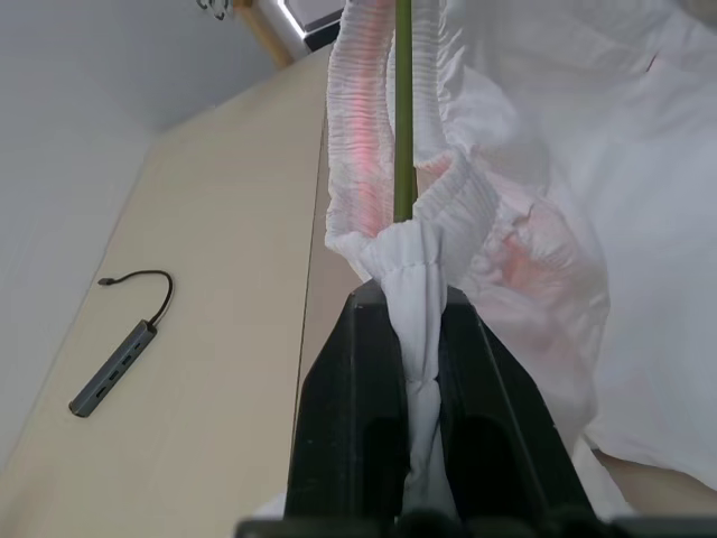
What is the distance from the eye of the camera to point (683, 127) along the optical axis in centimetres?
28.1

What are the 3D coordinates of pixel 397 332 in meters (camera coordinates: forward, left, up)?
(0.071, -0.007, -0.010)

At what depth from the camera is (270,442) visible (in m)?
0.330

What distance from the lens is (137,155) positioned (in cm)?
80.8

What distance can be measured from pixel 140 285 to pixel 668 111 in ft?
1.896

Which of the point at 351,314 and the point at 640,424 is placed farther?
the point at 640,424

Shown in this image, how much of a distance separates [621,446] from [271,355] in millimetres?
264

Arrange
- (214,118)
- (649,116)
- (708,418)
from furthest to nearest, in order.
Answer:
(214,118) > (649,116) > (708,418)

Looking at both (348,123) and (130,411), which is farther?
(130,411)

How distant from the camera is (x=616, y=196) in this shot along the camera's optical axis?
11.17 inches

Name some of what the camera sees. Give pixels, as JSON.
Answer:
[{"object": "wire hanger", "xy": [402, 112]}]

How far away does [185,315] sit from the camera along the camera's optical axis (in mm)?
480

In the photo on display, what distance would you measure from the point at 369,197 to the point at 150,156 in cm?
82.2

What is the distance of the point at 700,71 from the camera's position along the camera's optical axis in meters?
0.296

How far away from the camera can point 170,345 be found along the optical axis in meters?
0.461

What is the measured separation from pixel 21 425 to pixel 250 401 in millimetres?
345

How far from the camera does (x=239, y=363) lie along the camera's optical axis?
39.4 centimetres

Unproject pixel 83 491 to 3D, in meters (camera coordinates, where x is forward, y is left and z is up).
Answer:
(0.404, 0.254, -0.208)
